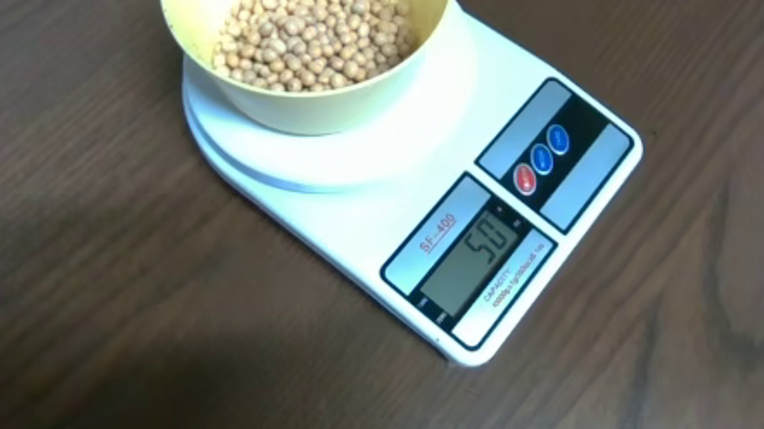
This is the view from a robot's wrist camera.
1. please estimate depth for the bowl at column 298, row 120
9.1 inches
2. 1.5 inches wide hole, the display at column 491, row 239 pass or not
yes
